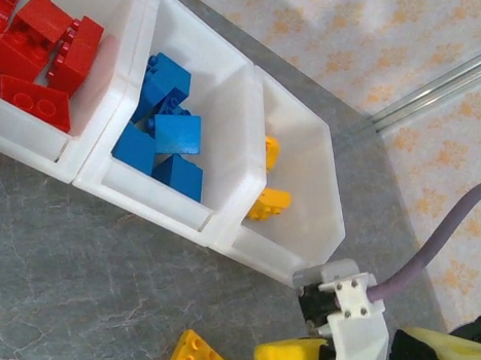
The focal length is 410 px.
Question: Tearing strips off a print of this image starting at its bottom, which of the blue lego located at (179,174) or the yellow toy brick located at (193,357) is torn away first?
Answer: the yellow toy brick

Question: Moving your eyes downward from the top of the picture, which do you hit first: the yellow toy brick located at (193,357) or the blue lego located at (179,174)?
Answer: the blue lego

